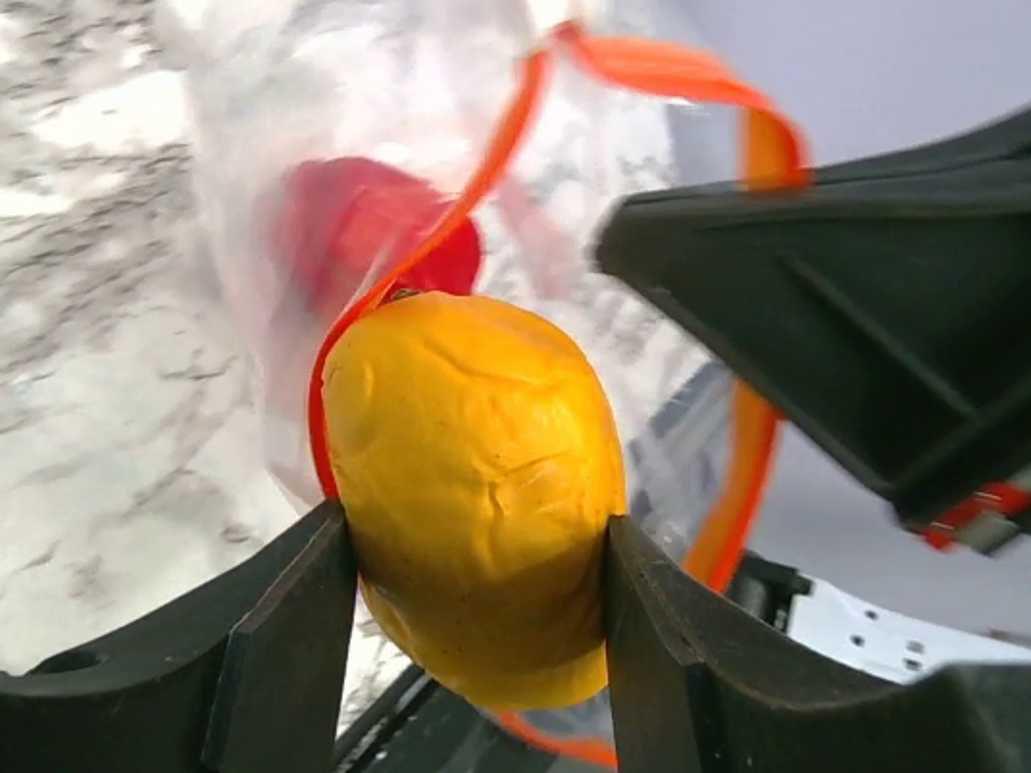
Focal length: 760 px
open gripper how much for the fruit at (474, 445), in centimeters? 4.9cm.
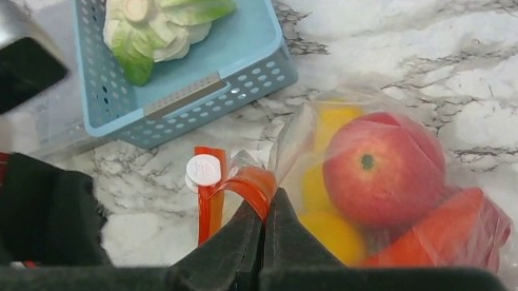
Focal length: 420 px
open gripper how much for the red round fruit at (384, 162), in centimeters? 7.8cm.
